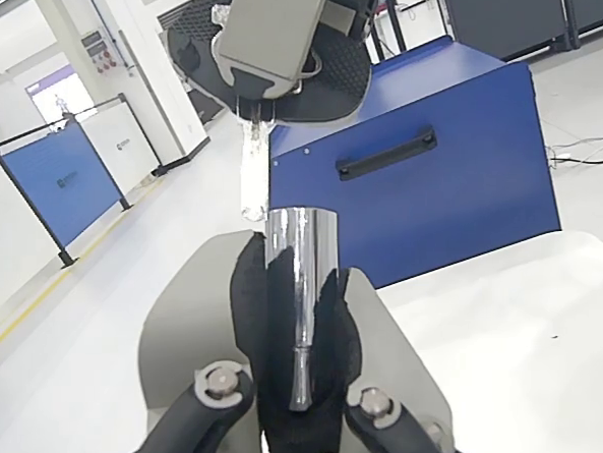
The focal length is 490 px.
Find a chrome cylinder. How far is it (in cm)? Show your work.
Pixel: (300, 239)
Edge pixels: (302, 208), (302, 411)
Size in pixels = 411 - 208 = 203 px
True size ≈ 5.1 cm
Depth = focal length × true size / size in pixels = 490 × 5.1 / 203 = 12.3 cm
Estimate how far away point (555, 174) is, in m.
2.148
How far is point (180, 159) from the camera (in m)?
6.576
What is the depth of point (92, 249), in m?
4.594
